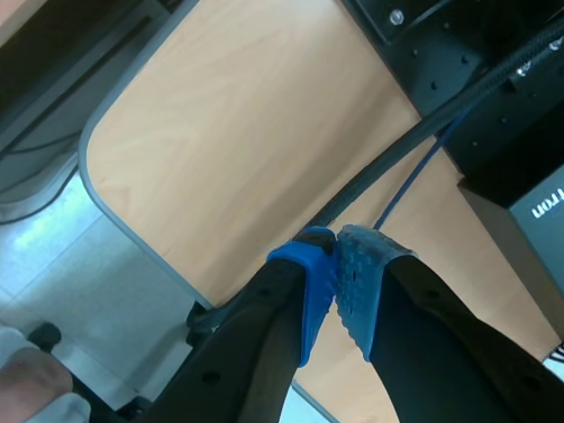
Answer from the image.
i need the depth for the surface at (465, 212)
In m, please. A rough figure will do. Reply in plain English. Relative to the camera, the surface at (465, 212) sits at a depth of 0.38m.
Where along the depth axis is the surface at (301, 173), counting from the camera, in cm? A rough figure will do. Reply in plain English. The surface at (301, 173) sits 36cm from the camera.
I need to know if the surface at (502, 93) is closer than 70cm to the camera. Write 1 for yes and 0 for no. 1
